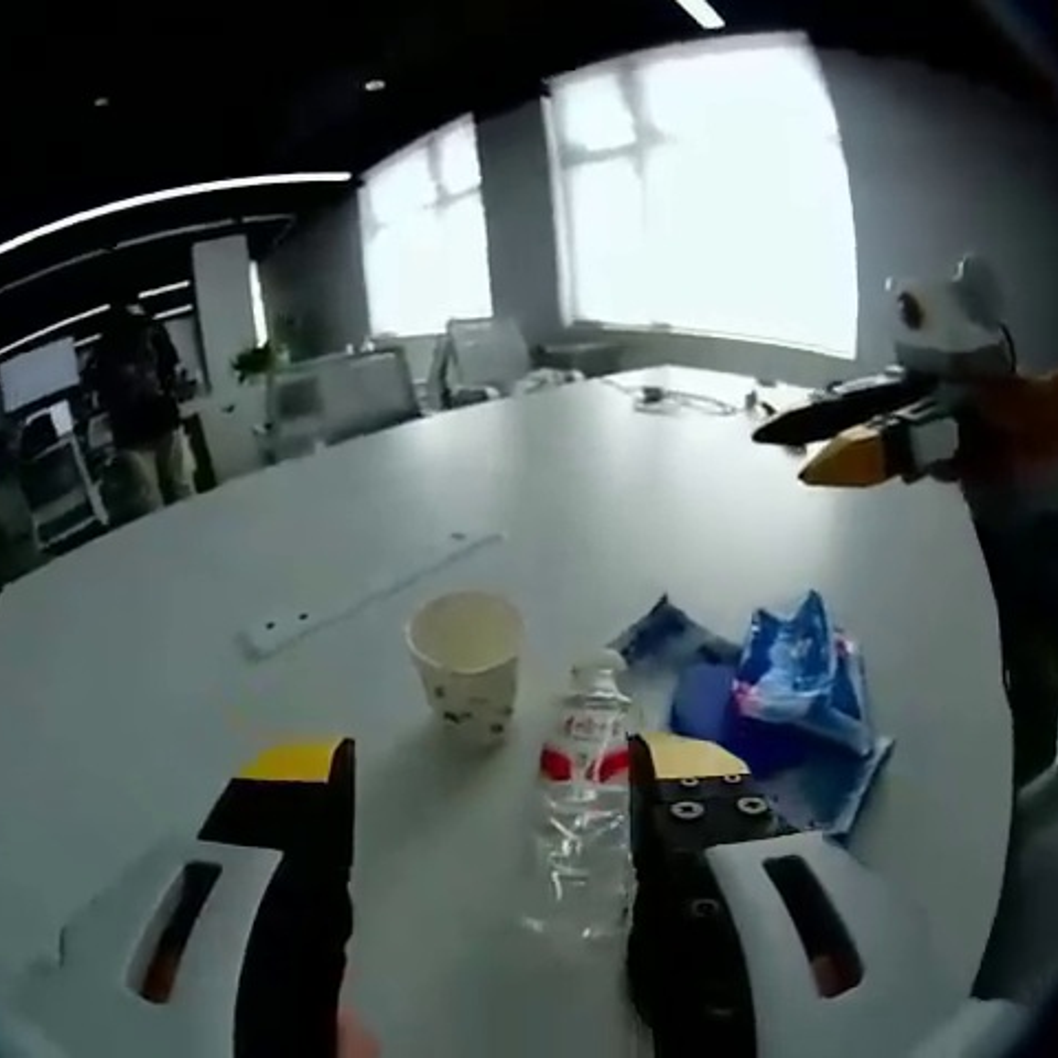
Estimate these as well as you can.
Is the white paper cup more than 3.8 centimetres in width? Answer in JSON.
Answer:
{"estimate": true}
what move in the camera's directions, left/right, up/down and forward/back, gets the bottle at pixel (583, 876) to where the white paper cup at pixel (466, 633) is? Give it in cm. Use signs: + is right and up and forward. Answer in JSON.
Answer:
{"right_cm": -5.9, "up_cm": 10.8, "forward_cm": 10.2}
